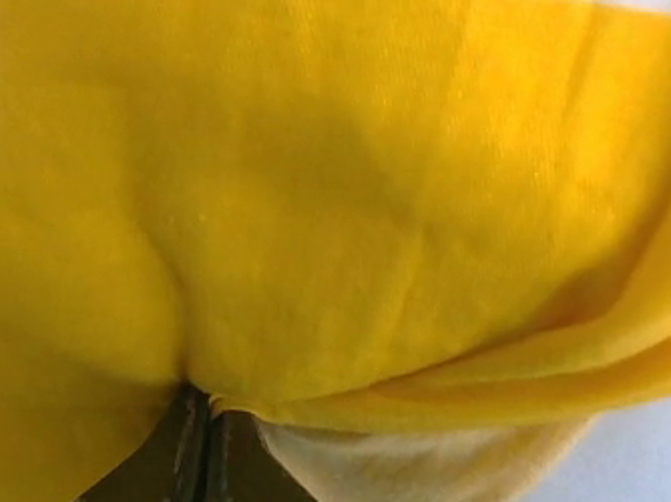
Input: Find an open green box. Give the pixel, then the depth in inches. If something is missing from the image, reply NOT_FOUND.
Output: NOT_FOUND
